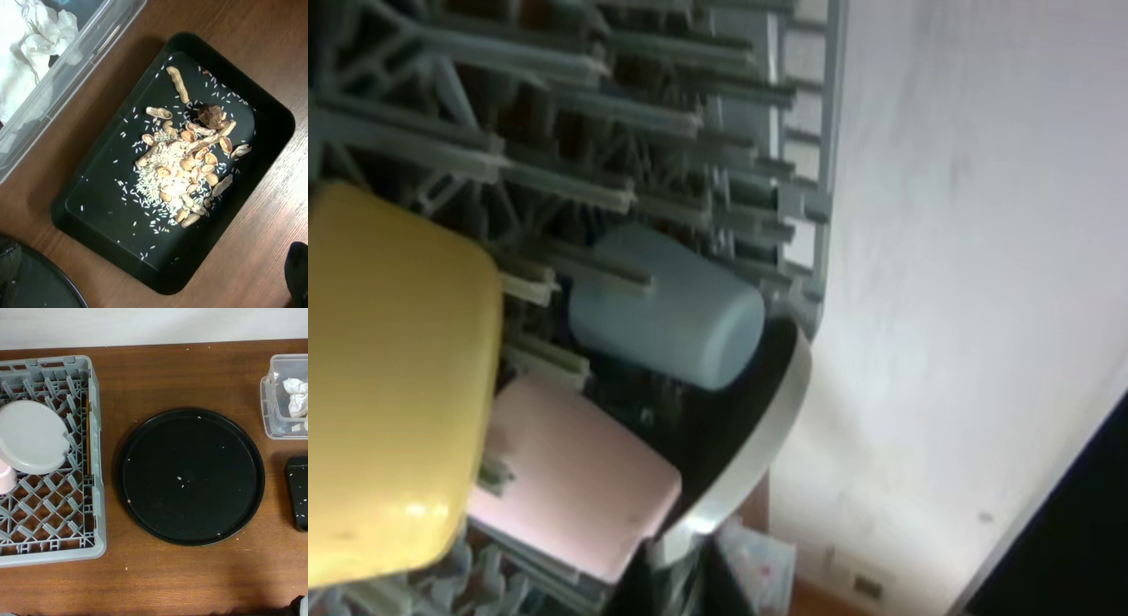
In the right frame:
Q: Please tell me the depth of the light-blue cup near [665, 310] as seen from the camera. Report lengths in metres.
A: 0.304m
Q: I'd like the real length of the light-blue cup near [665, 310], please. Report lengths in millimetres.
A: 100mm
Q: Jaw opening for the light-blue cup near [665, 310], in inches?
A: 2.6in
